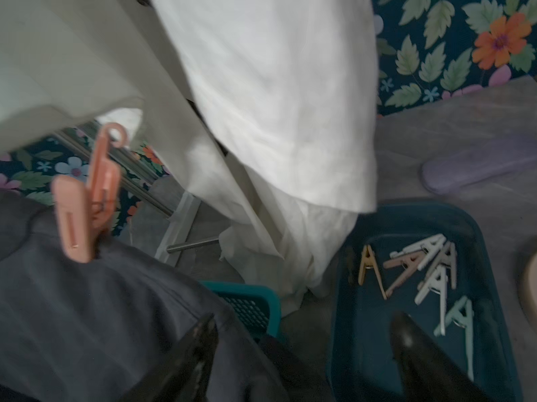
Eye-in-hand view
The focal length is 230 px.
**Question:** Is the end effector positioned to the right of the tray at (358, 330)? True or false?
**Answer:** false

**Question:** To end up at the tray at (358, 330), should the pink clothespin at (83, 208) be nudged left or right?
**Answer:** right

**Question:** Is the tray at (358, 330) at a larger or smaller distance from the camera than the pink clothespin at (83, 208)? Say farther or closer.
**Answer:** farther

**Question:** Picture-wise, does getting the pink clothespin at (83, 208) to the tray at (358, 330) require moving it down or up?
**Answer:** down

